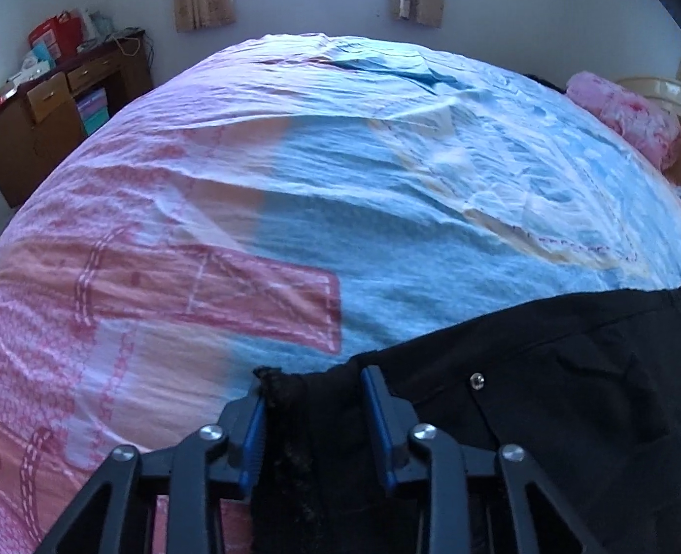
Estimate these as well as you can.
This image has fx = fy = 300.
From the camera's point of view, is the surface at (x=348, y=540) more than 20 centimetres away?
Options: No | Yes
No
